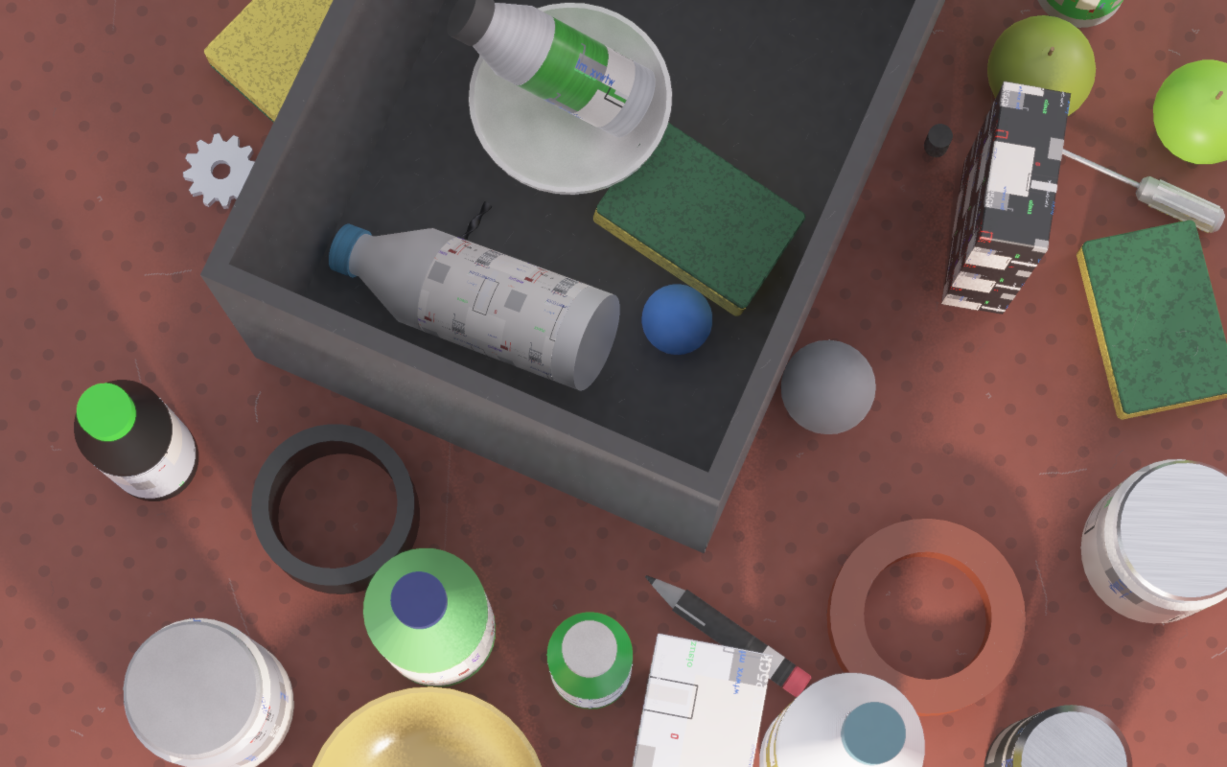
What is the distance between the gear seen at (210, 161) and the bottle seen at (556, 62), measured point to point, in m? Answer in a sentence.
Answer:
Taking depth into account, the gear seen at (210, 161) and the bottle seen at (556, 62) are 0.25 meters apart.
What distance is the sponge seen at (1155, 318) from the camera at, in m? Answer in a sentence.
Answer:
The camera sees the sponge seen at (1155, 318) at a depth of 1.56 meters.
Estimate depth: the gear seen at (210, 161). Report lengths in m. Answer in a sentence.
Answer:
The range from the camera to the gear seen at (210, 161) is 1.60 meters.
